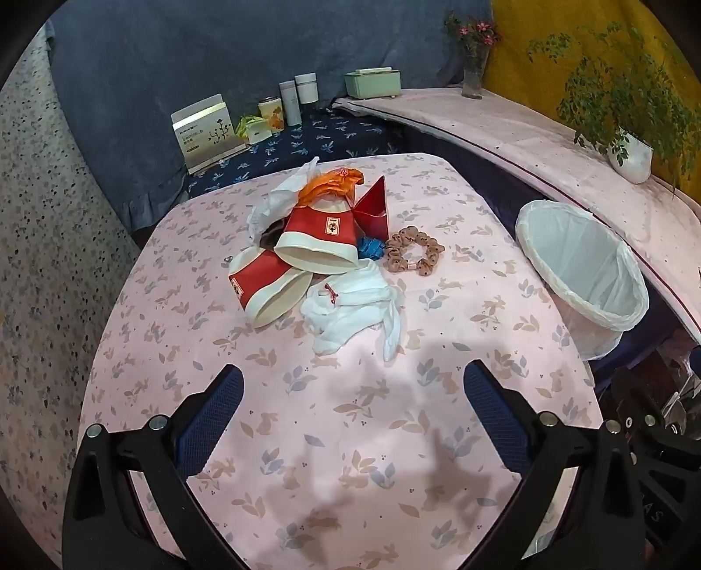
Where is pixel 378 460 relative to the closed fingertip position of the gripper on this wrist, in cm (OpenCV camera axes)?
(2.3, 11.1, 5.9)

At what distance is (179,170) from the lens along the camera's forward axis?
789 mm

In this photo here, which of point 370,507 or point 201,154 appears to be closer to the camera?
point 370,507

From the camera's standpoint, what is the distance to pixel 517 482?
0.153 m

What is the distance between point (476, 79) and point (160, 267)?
1323 millimetres

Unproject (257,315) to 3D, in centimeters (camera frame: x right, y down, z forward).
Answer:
(-10.5, 3.4, 28.6)

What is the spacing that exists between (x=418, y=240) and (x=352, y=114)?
867 millimetres

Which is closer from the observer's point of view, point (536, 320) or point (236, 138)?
point (536, 320)

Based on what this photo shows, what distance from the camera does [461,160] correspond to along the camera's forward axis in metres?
0.715

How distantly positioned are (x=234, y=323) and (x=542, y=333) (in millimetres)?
354

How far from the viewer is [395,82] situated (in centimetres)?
80.6

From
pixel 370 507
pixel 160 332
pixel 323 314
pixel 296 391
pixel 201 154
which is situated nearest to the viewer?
pixel 370 507

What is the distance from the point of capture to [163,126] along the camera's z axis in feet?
2.134

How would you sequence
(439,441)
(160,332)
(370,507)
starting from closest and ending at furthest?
(370,507) < (439,441) < (160,332)

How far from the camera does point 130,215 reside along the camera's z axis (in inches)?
28.17

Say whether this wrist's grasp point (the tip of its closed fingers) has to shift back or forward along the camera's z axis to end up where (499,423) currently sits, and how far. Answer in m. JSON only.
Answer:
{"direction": "back", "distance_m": 0.056}

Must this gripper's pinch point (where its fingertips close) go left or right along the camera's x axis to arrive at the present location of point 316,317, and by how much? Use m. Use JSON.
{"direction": "left", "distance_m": 0.035}

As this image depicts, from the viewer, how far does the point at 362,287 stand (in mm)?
285

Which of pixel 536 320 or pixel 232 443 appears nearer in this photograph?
pixel 232 443

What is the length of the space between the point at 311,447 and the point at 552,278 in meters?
0.324

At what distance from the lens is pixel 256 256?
1.031ft

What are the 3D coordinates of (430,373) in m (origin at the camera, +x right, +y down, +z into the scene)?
(0.074, 0.083, 0.236)

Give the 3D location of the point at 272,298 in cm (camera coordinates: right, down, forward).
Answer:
(-8.5, 1.5, 28.4)

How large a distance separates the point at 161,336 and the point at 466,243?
0.438 metres

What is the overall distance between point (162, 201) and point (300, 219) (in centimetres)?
86.4

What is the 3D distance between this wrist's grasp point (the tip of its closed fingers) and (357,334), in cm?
14.4

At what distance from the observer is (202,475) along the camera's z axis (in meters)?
0.183
